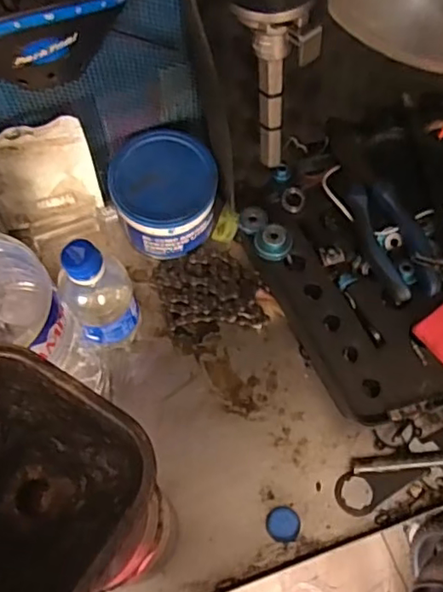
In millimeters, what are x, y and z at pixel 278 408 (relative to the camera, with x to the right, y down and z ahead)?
(56, 111, 574)

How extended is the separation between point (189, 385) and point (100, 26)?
12.92 inches

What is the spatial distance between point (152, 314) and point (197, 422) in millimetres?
124

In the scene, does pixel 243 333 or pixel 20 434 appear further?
pixel 243 333

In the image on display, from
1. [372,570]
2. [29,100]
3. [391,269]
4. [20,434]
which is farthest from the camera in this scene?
[372,570]

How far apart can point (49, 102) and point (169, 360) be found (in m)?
0.27

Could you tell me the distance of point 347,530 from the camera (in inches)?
20.81

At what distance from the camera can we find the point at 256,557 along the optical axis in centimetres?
52.1

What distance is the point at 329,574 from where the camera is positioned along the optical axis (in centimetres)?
126.7

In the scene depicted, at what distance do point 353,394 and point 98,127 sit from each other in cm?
34.6

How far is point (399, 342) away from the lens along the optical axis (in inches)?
21.42

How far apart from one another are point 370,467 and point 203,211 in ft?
0.95

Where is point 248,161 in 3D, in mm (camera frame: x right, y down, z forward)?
(26, -133, 587)

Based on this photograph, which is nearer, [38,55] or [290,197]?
[38,55]

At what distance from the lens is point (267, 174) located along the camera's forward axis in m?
0.61

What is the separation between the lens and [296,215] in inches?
24.20

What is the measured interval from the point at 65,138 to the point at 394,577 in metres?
1.18

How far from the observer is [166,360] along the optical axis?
1.962 ft

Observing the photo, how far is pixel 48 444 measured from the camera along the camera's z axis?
0.25 m

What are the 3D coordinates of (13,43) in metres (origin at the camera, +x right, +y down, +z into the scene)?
(-0.141, -0.170, 0.400)

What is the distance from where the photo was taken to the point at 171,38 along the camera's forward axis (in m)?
0.50

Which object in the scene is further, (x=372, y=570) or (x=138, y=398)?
(x=372, y=570)

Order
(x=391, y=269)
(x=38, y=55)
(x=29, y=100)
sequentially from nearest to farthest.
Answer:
(x=38, y=55), (x=29, y=100), (x=391, y=269)
